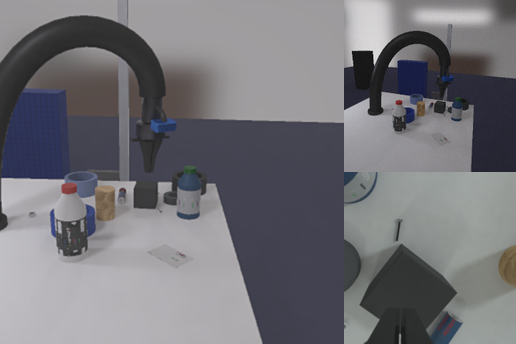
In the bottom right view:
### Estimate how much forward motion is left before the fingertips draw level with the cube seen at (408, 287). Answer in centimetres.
about 3 centimetres

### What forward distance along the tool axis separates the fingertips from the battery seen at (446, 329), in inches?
about 3 inches

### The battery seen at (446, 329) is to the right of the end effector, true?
yes

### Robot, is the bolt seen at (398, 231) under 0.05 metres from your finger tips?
no

